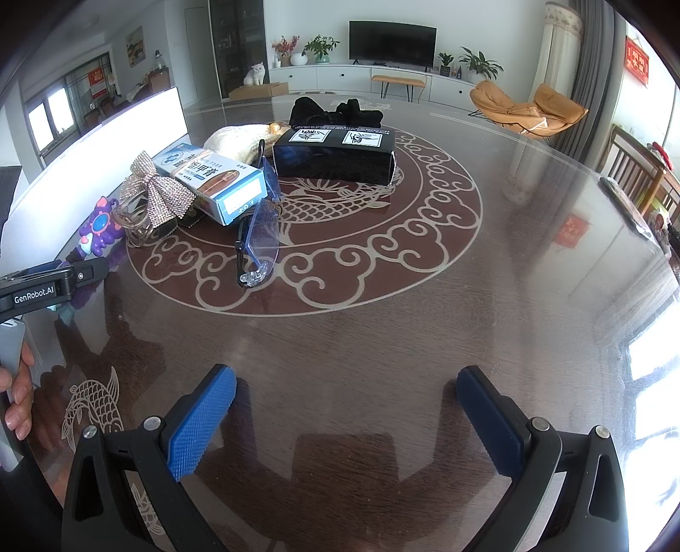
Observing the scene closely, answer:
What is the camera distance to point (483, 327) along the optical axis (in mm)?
128

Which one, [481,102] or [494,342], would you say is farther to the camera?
[481,102]

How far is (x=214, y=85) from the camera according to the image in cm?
267.8

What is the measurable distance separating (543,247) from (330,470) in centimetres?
21.8

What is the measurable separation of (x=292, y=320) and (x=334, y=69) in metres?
2.960

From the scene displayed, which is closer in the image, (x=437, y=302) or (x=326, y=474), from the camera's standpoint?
(x=326, y=474)

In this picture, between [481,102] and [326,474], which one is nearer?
[326,474]

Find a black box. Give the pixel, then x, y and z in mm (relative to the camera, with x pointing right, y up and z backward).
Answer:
(336,153), at (-7, 111, -189)

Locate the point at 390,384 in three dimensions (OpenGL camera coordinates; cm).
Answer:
(2.1, -4.2, -11.2)

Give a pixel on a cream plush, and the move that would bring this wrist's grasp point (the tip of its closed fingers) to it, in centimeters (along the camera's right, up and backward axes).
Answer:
(236, 138), offset (-10.4, 18.2, -7.3)

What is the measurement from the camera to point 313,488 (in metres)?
0.084

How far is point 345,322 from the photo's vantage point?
131 mm

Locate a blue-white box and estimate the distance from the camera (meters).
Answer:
(213, 181), 0.153 meters

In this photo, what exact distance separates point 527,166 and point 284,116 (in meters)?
0.375

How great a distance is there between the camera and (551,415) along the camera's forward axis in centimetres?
9.4

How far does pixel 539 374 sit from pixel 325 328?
0.399ft

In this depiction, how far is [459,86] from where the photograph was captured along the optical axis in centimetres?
175.1

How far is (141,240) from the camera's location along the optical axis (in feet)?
0.527

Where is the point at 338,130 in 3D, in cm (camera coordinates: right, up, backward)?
(-0.6, 14.3, -20.2)

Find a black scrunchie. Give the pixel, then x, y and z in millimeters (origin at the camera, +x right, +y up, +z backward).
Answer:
[309,112], at (-37, 188, -227)

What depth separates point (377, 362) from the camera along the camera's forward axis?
118 millimetres
